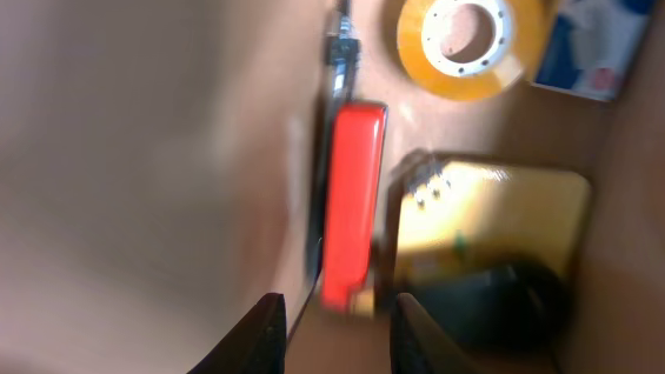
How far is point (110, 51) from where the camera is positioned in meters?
0.10

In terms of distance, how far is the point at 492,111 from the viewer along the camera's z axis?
0.17m

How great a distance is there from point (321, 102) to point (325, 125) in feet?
0.04

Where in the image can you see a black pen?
[338, 47]

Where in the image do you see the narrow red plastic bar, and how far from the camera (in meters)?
(353, 201), 0.167 meters

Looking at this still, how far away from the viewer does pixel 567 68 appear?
15.1 cm

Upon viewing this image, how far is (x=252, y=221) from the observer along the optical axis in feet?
0.42

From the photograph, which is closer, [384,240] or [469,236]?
[469,236]

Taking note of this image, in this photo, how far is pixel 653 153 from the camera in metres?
0.13

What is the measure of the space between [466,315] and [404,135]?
8.9 centimetres

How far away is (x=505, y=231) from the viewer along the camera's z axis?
18.0cm

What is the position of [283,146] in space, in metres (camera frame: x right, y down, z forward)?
(-0.019, -0.016, 0.147)

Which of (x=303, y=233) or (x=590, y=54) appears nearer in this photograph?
(x=590, y=54)

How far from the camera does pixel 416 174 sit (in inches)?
7.31

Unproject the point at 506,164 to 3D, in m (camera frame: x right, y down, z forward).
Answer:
(0.082, -0.011, 0.178)

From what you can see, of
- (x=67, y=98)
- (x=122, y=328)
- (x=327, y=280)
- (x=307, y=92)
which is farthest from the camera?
(x=327, y=280)

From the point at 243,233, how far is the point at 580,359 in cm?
15.2

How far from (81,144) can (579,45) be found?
7.16 inches

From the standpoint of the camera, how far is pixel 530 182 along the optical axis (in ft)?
0.56
